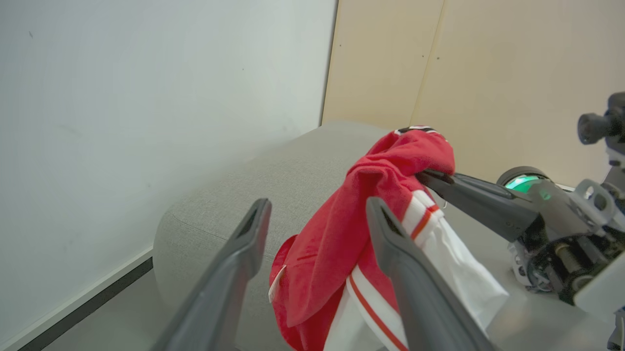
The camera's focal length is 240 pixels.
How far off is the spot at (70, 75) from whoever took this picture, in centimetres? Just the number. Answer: 40.4
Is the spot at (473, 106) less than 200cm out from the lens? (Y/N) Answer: Y.
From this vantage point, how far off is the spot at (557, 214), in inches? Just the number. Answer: 5.5
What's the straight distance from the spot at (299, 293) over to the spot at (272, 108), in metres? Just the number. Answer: 0.991
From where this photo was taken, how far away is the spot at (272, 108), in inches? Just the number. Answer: 41.6
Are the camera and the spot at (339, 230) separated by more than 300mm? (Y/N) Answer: N.
